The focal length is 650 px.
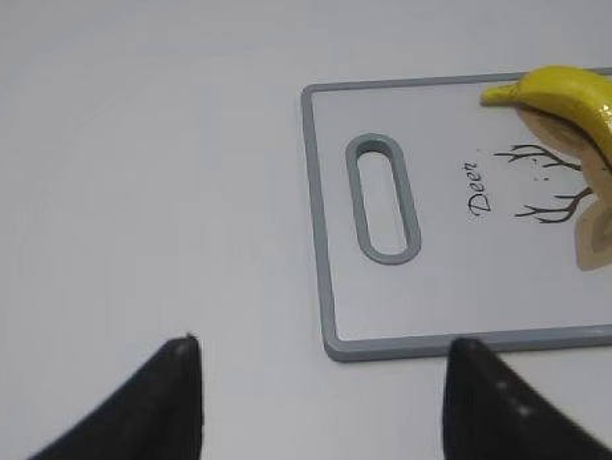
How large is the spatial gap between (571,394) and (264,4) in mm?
409

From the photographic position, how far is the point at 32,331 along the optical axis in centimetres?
38.8

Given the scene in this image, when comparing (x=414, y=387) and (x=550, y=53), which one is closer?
(x=414, y=387)

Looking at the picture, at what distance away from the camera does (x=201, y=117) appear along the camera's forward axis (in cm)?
49.4

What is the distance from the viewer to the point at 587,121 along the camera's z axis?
0.454 m

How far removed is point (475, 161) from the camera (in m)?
0.455

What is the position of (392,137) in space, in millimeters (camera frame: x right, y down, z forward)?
(63, -67, 472)

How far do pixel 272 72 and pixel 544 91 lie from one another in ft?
0.683

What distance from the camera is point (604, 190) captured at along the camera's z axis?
1.428ft

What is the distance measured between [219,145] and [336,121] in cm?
8.9

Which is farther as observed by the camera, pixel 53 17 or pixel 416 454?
pixel 53 17

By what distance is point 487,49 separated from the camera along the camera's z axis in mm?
533

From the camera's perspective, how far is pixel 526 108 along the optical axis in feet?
1.595

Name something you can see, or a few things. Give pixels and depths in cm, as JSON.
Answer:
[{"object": "cutting board", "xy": [320, 247], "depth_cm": 41.4}]

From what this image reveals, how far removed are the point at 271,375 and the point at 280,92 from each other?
237 mm

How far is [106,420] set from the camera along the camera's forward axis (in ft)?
0.289

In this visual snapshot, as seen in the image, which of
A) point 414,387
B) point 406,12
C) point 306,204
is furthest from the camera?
point 406,12

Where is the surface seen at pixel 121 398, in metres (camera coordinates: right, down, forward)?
(-0.026, 0.024, 0.094)
